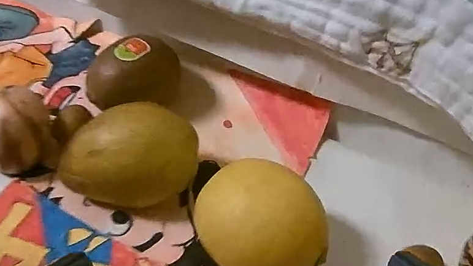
If columns are counted from the image's right edge, is the striped round fruit near [10, 128]'s column number minus the yellow lemon's positive or negative?
Positive
Suppose a gust pushed the yellow lemon rightward in the camera's view. Would that bring it nearer to the striped round fruit near [10, 128] side to side?
No
